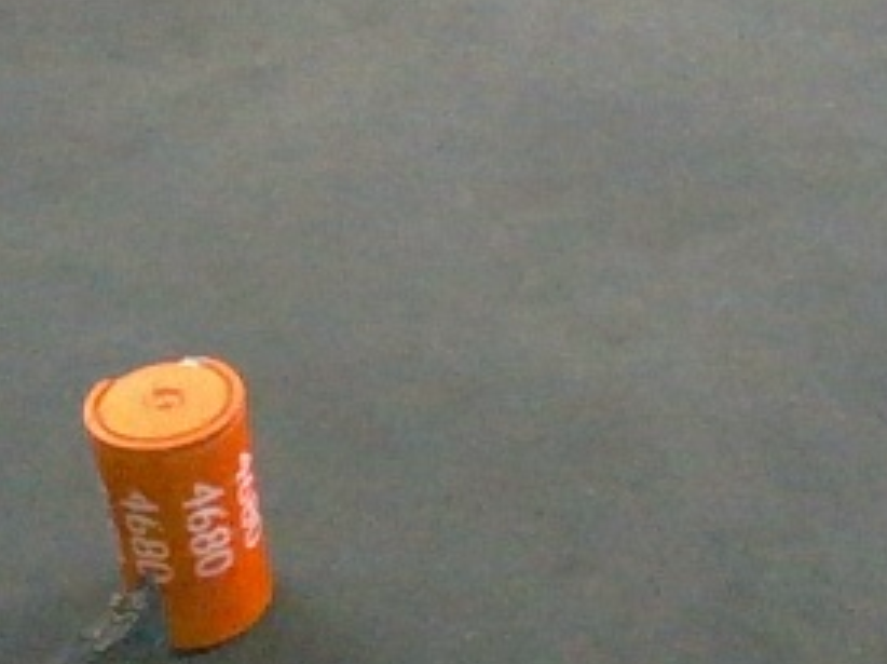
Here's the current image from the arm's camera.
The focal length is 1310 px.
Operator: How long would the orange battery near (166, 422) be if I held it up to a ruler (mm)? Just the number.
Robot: 86
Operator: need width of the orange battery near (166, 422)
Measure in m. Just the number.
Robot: 0.040
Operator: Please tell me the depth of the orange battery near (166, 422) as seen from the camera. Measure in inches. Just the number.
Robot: 14.3
